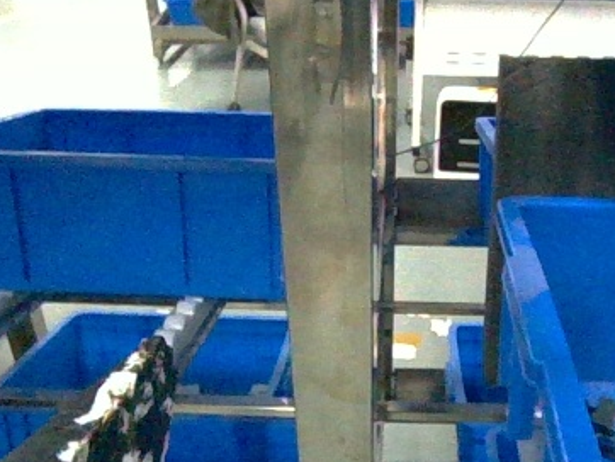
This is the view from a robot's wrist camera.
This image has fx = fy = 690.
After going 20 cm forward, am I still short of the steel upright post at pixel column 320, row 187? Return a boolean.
False
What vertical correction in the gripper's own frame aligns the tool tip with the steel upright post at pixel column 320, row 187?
Down by 5.5 cm.
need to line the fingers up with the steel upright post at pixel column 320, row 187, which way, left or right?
Left.
